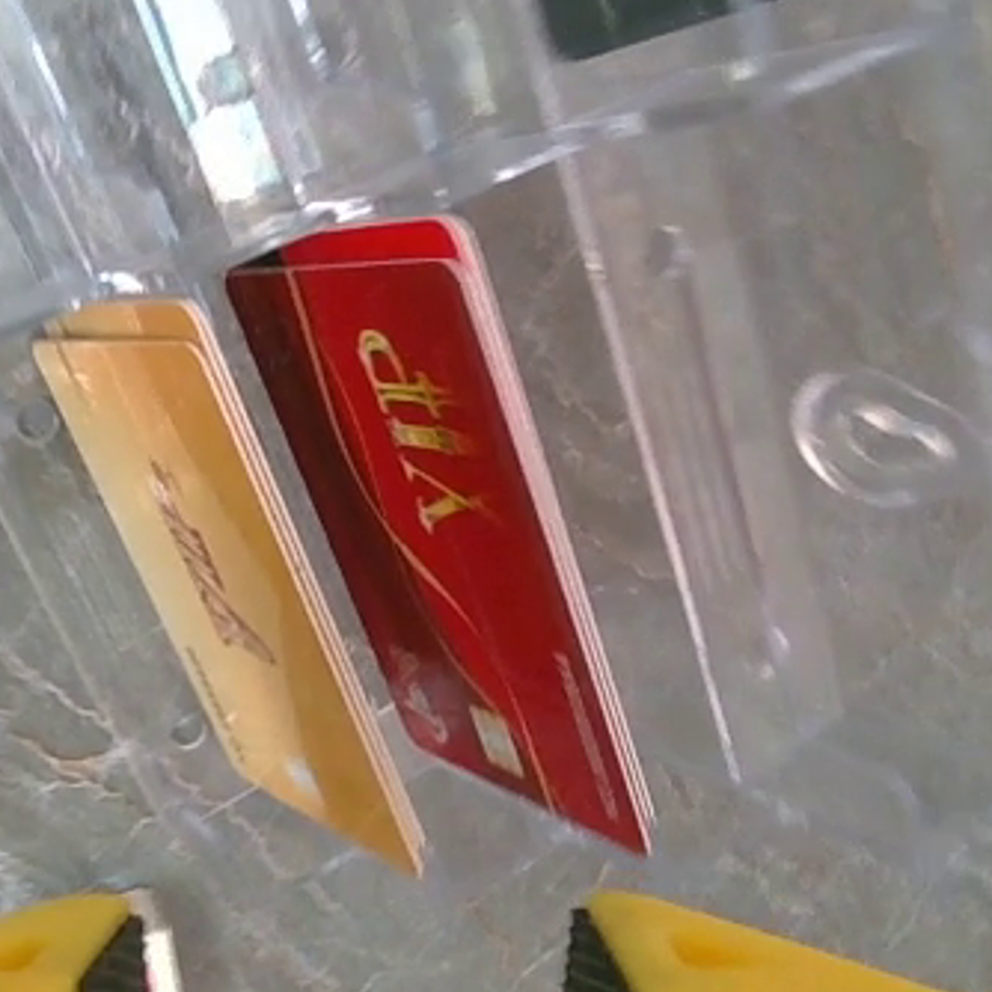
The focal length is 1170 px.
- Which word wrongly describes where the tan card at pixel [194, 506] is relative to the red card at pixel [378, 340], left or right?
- right
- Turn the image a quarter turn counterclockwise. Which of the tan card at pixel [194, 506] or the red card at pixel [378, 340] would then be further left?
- the red card
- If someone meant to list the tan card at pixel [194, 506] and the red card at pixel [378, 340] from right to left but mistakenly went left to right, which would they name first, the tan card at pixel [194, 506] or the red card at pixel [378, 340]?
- the tan card
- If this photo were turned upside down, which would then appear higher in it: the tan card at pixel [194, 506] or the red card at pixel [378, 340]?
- the tan card
